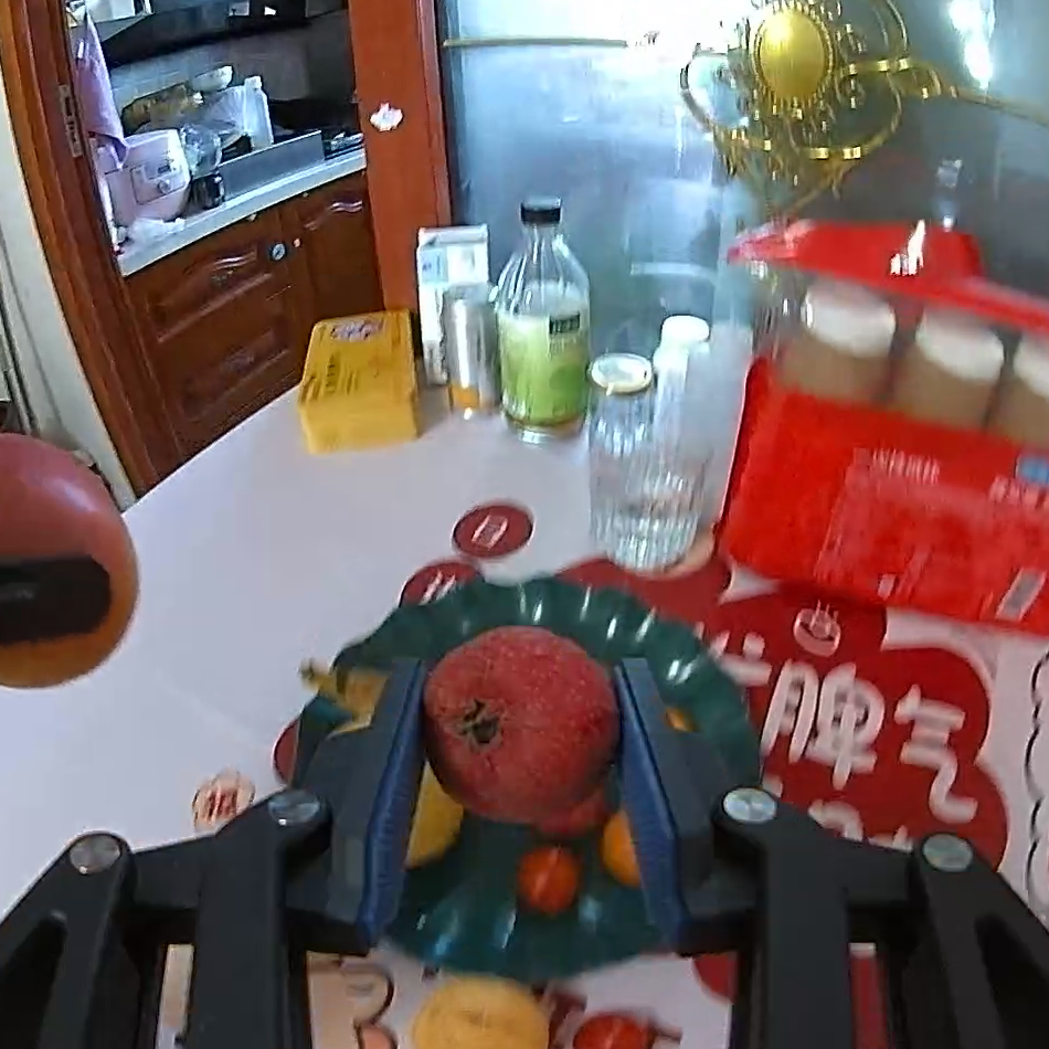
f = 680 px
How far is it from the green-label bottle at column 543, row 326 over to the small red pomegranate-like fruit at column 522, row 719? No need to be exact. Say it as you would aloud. Forty-three centimetres.
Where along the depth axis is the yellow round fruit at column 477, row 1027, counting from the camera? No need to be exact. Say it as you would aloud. Twenty centimetres.
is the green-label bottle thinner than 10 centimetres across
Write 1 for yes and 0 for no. 1
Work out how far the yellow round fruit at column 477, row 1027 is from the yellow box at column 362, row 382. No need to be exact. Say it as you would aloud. Forty-nine centimetres.
